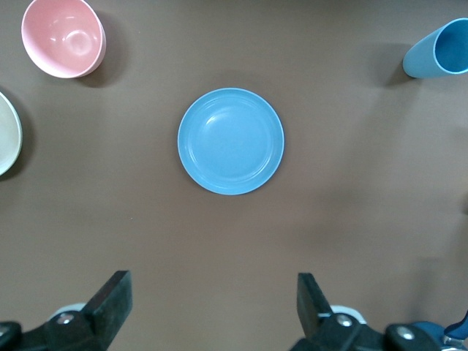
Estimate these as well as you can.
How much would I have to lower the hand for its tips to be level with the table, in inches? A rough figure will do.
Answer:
16 inches.
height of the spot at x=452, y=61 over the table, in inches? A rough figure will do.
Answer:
2 inches.
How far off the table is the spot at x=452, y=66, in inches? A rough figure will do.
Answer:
2 inches.
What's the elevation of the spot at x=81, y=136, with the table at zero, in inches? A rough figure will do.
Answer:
0 inches.
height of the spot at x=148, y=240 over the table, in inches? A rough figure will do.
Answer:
0 inches.
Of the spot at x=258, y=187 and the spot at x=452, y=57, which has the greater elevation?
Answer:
The spot at x=452, y=57.
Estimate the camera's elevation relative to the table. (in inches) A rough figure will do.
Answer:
22 inches.
